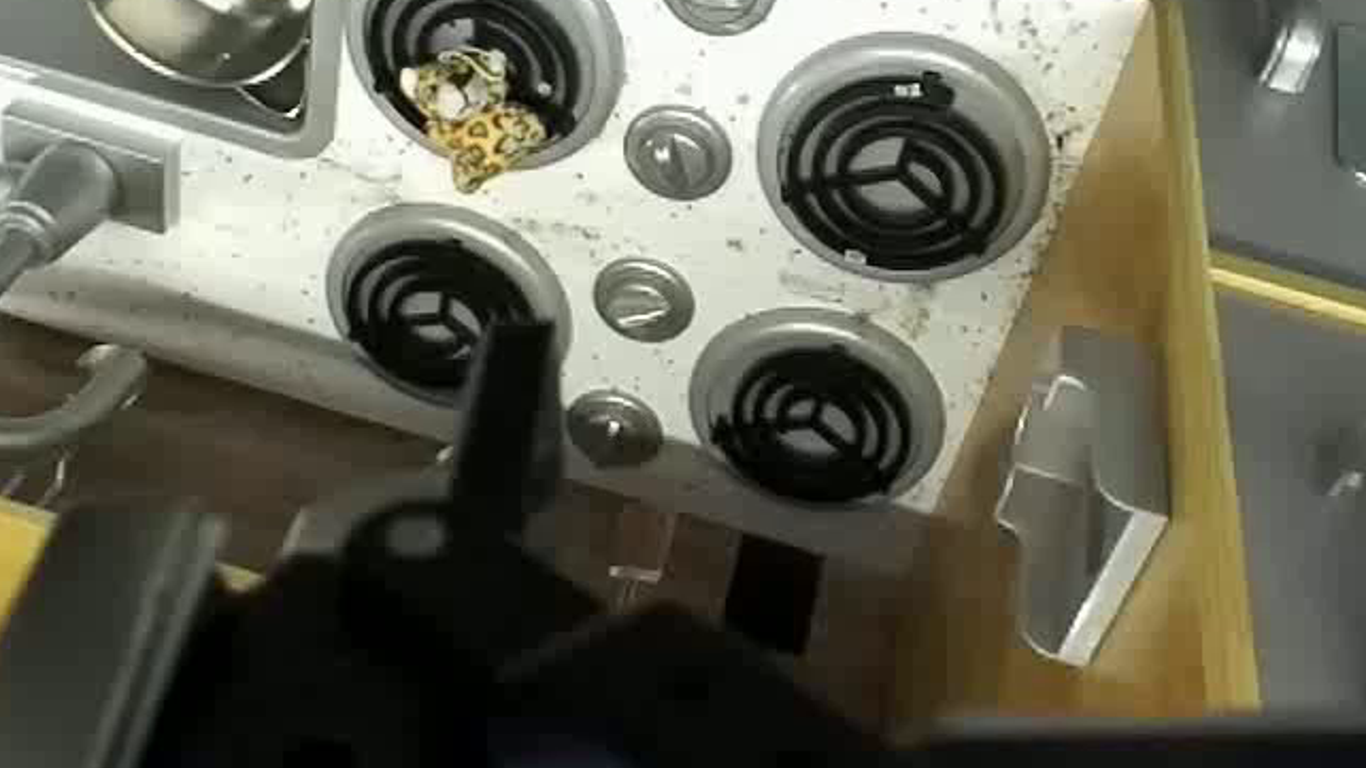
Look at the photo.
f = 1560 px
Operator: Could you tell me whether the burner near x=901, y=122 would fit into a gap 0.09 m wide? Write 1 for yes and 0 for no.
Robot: 0
